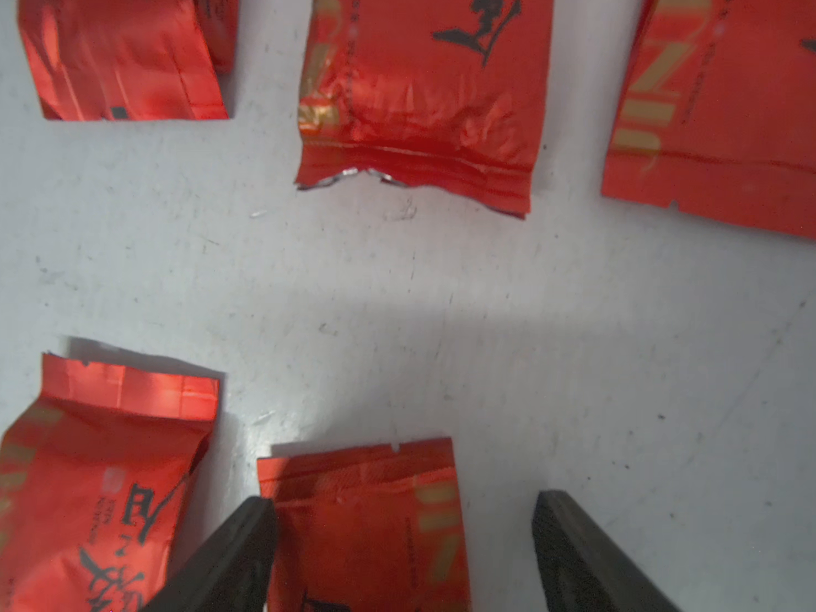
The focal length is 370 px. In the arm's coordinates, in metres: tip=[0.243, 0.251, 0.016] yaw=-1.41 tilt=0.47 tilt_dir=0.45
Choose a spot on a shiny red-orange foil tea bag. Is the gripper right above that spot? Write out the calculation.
Shiny red-orange foil tea bag: pixel (362, 535)
Going straight down, the gripper lands at: (372, 502)
Error right in the image ~ -0.001 m
Error up in the image ~ -0.003 m
Image right, in the arm's axes = (cos(yaw), sin(yaw)) = (cos(-1.41), sin(-1.41)) = (0.160, -0.987)
Image up, in the arm's axes = (-sin(yaw), cos(yaw)) = (0.987, 0.160)
Move = error right * image right + error up * image up = -0.001 * (0.160, -0.987) + (-0.003) * (0.987, 0.160) = (-0.003, 0.001) m
Target = tip + move = (0.243, 0.251) + (-0.003, 0.001) = (0.240, 0.252) m
Distance to move = sqrt((-0.003)**2 + 0.001**2) = 0.003 m
Lined up (within 0.02 m)? 0.003 < 0.02, so yes
